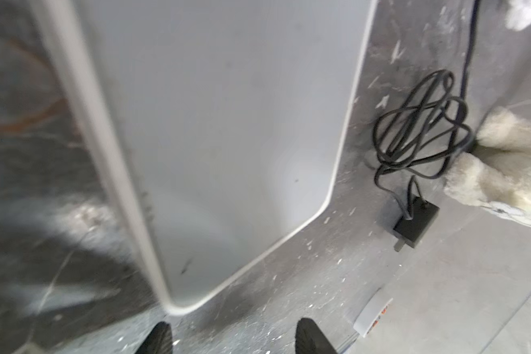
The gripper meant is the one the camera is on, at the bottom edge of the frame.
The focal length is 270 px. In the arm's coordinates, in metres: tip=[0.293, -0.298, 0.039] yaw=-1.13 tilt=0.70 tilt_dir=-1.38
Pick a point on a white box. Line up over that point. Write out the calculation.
White box: at (225, 123)
Going straight down, the gripper lands at: (189, 285)
Error right in the picture ≈ 0.001 m
Error up in the picture ≈ 0.075 m
Picture right, in the arm's axes = (cos(yaw), sin(yaw)) = (cos(-1.13), sin(-1.13)) = (0.427, -0.904)
Picture up, in the arm's axes = (-sin(yaw), cos(yaw)) = (0.904, 0.427)
Move = error right · picture right + error up · picture up = 0.001 · (0.427, -0.904) + 0.075 · (0.904, 0.427) = (0.068, 0.031) m
Target = tip + move = (0.293, -0.298) + (0.068, 0.031) = (0.361, -0.267) m
Length of the move = √(0.068² + 0.031²) = 0.075 m
Already lined up (within 0.02 m)? 0.075 ≥ 0.02, so no
